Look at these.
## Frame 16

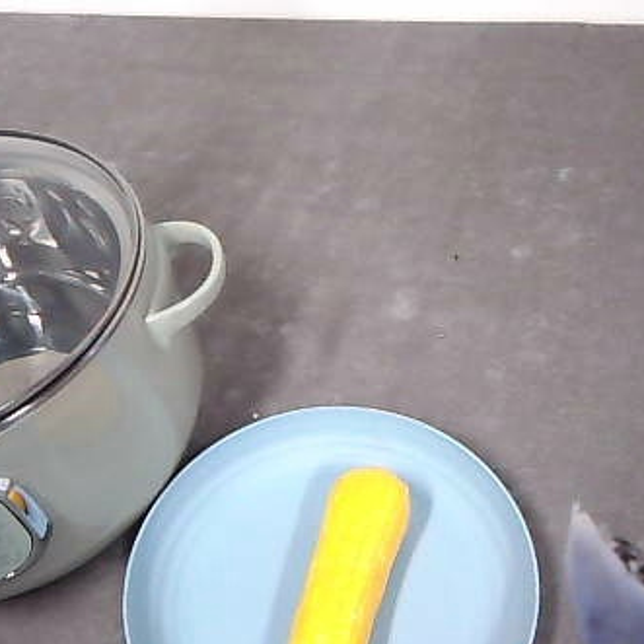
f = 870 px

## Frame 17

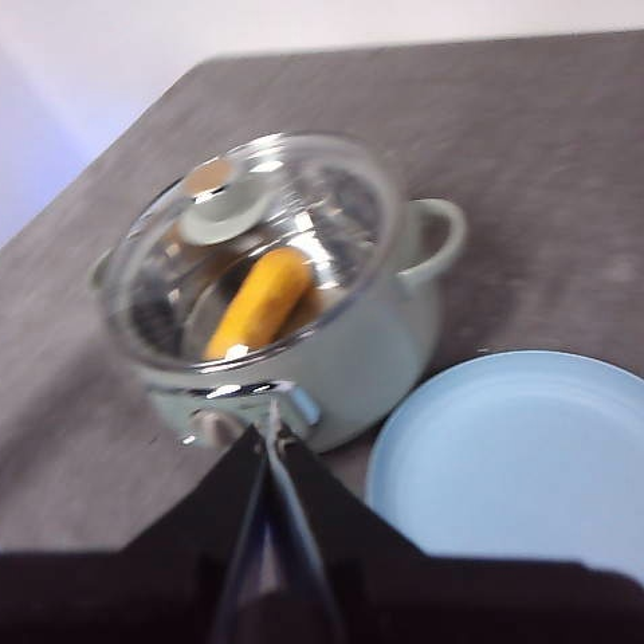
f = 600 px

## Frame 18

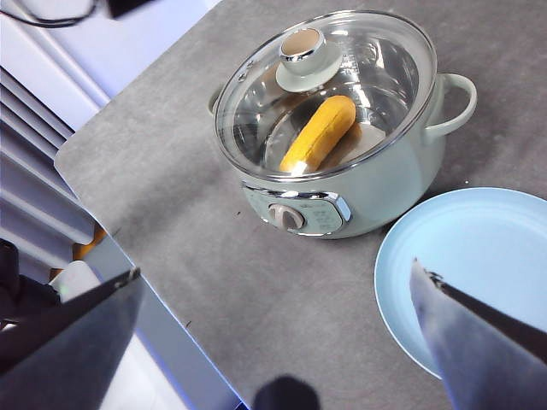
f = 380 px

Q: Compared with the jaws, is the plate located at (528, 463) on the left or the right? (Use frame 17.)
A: right
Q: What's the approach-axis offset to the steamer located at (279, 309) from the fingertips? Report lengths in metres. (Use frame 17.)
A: 0.334
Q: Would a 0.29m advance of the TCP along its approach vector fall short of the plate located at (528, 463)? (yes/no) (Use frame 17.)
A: no
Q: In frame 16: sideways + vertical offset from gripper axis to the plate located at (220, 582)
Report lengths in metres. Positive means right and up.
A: -0.026, -0.186
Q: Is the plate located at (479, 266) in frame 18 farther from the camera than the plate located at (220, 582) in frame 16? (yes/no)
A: no
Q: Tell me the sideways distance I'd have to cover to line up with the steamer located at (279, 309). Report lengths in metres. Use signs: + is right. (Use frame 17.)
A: +0.009
